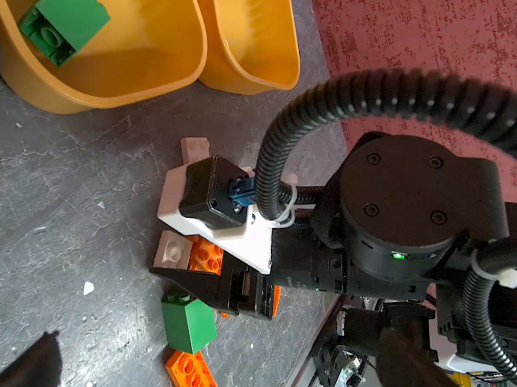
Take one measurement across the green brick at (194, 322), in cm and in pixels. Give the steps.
True size ≈ 4.4 cm
Edge pixels: (165, 325), (214, 321)
Size in pixels = sqrt((214 - 165)^2 + (325 - 321)^2) = 49 px
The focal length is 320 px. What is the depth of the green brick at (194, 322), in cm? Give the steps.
Depth = focal length * true size / size in pixels = 320 * 4.4 / 49 = 28.7 cm
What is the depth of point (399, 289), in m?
0.204
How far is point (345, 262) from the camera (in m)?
0.216
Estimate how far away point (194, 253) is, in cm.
30.3
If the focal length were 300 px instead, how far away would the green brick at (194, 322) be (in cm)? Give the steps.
Depth = focal length * true size / size in pixels = 300 * 4.4 / 49 = 26.9 cm
